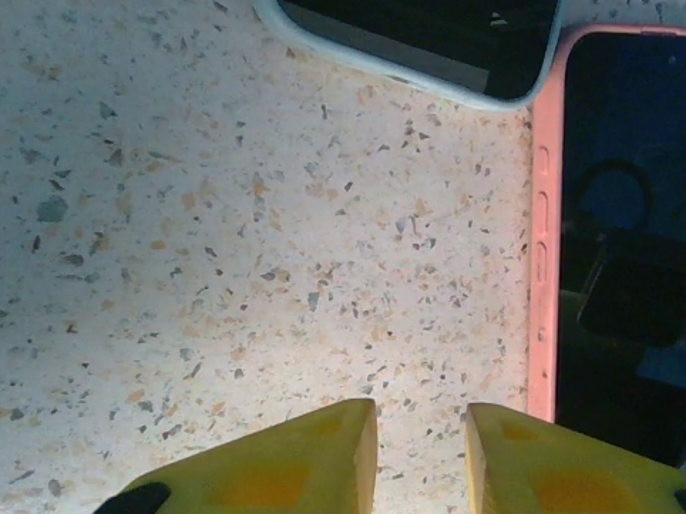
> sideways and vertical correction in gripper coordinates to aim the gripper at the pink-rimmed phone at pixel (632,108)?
5.9 centimeters right; 3.2 centimeters up
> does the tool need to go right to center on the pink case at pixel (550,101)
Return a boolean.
True
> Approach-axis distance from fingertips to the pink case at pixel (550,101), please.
Approx. 7.9 centimeters
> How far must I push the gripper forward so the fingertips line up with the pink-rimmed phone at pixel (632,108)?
Approx. 8.7 centimeters
